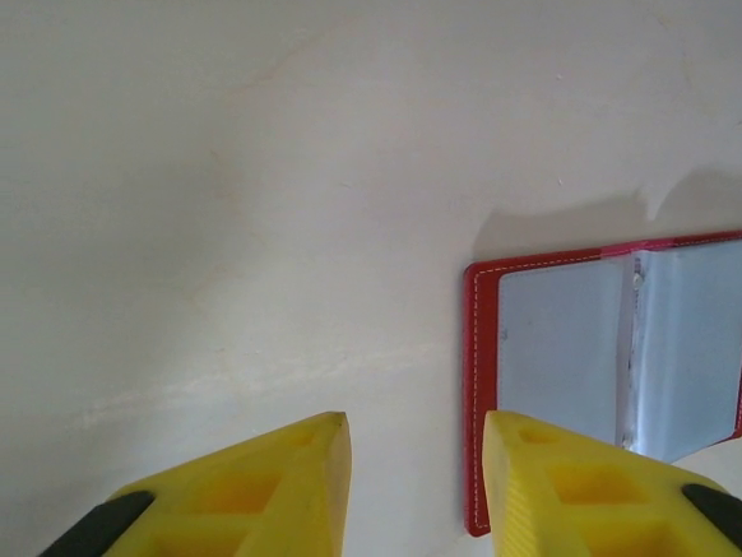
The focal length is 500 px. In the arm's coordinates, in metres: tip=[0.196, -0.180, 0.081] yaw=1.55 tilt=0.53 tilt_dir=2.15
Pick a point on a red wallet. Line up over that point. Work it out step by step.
Red wallet: pixel (621, 346)
Where the gripper would land: (321, 334)
Gap right in the image ≈ 0.116 m
Gap up in the image ≈ -0.020 m
Image right, in the arm's axes = (cos(yaw), sin(yaw)) = (cos(1.55), sin(1.55)) = (0.021, 1.000)
Image up, in the arm's axes = (-sin(yaw), cos(yaw)) = (-1.000, 0.021)
Move = gap right × image right + gap up × image up = 0.116 × (0.021, 1.000) + (-0.020) × (-1.000, 0.021) = (0.022, 0.116) m
Goal = tip + move = (0.196, -0.180) + (0.022, 0.116) = (0.218, -0.064) m
Length of the move = √(0.022² + 0.116²) = 0.118 m
Lined up to begin with (within 0.02 m)? 0.118 ≥ 0.02, so no
